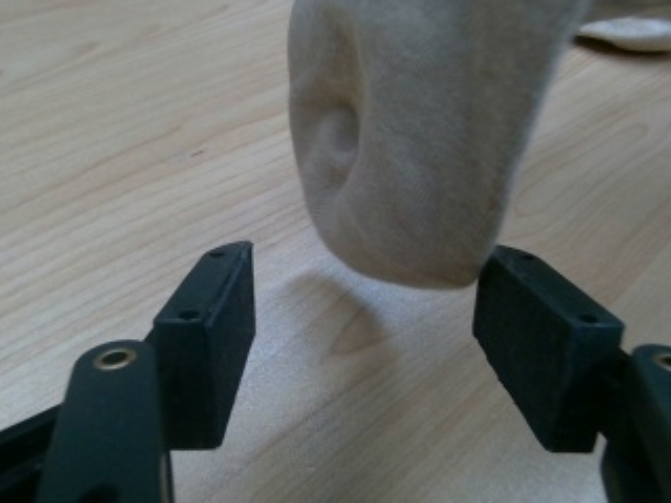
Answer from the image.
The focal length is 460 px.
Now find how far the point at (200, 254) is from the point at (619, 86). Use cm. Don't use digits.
twenty-four centimetres

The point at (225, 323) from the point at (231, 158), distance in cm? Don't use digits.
thirteen centimetres

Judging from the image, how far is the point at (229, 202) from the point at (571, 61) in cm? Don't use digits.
twenty-two centimetres

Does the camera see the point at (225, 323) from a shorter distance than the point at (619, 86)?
yes

